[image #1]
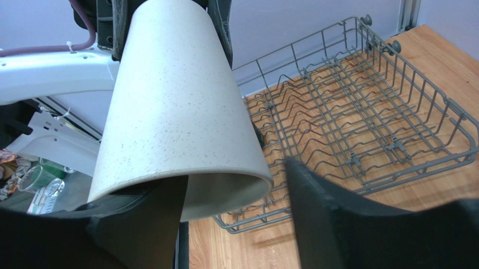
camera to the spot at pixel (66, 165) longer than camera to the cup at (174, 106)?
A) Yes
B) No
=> A)
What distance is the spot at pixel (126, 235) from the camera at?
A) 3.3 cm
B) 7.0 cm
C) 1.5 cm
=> B)
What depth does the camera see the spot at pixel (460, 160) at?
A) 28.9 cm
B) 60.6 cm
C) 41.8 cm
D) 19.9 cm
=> C)
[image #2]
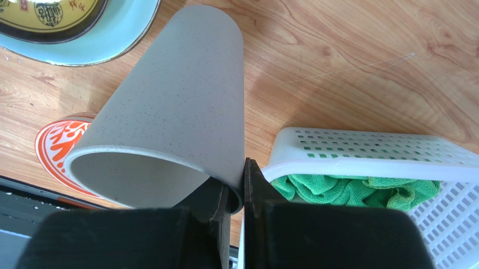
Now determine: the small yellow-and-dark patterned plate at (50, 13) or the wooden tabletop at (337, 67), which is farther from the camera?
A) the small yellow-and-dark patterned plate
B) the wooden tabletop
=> B)
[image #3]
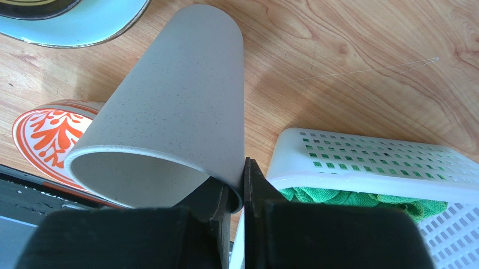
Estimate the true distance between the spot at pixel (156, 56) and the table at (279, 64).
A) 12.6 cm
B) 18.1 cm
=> A)
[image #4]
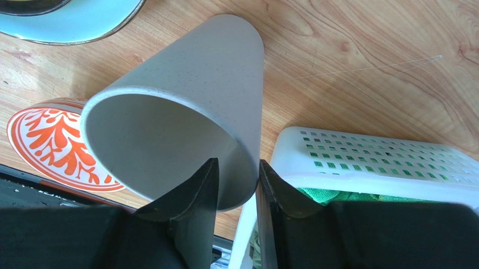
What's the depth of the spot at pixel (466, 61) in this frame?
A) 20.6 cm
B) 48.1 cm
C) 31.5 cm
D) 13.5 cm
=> A)
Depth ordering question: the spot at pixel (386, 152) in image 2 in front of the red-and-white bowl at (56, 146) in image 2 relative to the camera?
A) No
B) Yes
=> B)
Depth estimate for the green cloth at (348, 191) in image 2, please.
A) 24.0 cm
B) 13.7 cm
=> A)
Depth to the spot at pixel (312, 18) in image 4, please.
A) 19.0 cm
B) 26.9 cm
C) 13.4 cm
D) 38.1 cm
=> A)
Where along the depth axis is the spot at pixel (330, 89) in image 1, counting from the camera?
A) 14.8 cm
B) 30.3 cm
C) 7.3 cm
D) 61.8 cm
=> D)
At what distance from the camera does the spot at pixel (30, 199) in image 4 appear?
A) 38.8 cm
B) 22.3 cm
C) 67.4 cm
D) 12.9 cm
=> A)
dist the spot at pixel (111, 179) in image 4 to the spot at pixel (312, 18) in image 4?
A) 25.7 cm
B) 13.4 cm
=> A)
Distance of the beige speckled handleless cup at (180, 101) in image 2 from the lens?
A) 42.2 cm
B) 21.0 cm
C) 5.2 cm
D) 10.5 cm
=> D)
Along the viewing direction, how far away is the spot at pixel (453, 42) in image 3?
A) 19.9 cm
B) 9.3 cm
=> A)
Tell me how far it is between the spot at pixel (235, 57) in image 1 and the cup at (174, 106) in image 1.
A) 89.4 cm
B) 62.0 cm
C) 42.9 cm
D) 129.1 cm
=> B)
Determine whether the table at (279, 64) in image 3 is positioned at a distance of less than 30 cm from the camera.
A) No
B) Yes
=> B)
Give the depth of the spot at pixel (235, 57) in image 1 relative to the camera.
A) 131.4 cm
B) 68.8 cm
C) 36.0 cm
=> B)
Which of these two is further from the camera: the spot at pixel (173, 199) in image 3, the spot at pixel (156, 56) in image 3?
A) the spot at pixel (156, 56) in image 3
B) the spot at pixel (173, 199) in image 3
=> B)
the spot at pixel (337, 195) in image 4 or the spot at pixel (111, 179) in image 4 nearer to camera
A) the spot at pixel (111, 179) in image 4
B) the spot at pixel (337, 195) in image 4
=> B)
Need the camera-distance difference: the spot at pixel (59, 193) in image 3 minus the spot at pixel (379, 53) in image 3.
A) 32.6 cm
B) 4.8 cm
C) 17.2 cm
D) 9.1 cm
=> C)
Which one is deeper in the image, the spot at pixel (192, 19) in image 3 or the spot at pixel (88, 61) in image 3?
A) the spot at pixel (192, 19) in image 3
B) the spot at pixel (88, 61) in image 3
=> B)
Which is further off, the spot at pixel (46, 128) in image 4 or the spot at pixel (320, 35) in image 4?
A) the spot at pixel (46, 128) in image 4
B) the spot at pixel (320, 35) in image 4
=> A)
